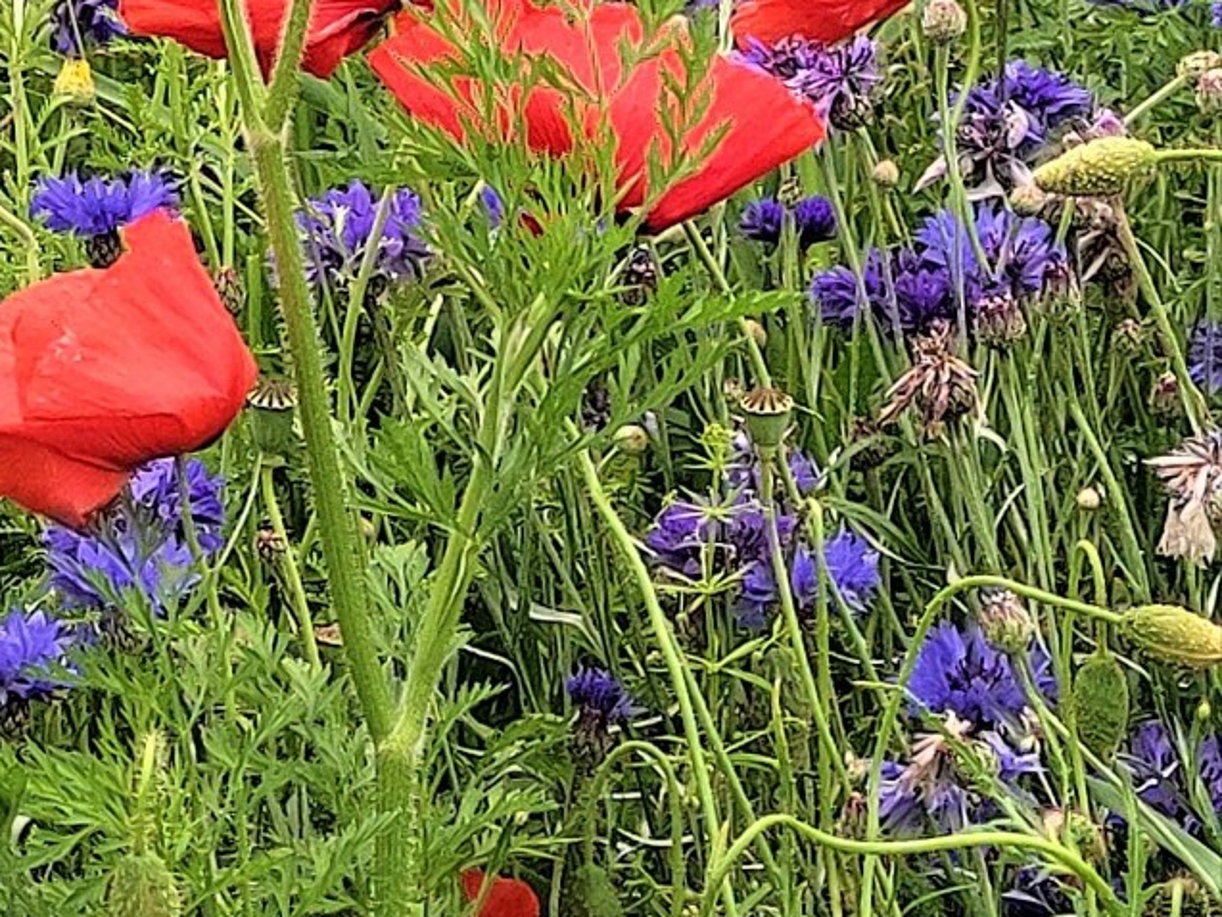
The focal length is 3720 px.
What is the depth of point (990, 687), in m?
0.715
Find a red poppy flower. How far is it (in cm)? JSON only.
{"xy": [597, 94], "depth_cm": 56.8}
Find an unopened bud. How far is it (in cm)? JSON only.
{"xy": [1098, 167], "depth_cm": 61.9}
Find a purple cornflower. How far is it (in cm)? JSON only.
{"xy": [141, 540], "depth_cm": 62.6}
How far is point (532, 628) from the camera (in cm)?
78.7
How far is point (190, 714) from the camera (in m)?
0.624
